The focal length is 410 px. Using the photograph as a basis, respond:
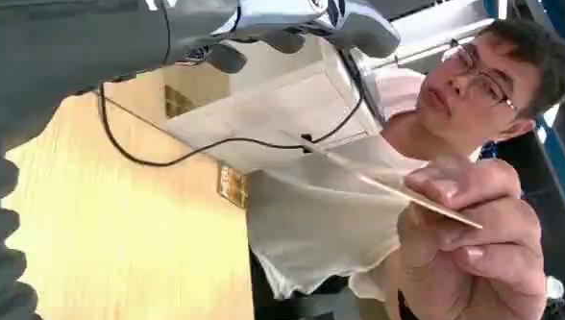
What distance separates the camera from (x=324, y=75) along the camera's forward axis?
1.581ft

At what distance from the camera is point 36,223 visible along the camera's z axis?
1.165ft

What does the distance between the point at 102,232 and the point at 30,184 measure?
0.085 metres

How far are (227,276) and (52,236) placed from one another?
0.915 feet

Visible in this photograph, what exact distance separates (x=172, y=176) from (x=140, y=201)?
7.0 centimetres

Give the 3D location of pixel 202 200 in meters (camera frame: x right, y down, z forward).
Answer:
(-0.112, 0.056, 0.586)

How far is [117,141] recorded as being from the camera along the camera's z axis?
1.520ft

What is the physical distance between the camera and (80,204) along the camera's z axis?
1.315 ft

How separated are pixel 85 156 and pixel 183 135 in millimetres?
163

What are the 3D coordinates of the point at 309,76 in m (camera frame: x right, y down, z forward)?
(0.032, -0.099, 0.481)

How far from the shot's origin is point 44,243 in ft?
1.175

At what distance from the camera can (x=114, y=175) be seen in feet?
1.469

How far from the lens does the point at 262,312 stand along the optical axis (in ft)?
3.480

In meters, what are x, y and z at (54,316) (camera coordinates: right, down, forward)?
(-0.188, 0.129, 0.350)

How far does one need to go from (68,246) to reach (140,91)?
218 mm

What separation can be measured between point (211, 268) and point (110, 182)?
198 millimetres

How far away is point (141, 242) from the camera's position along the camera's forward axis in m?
0.461

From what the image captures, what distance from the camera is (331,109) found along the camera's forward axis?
54.3 centimetres
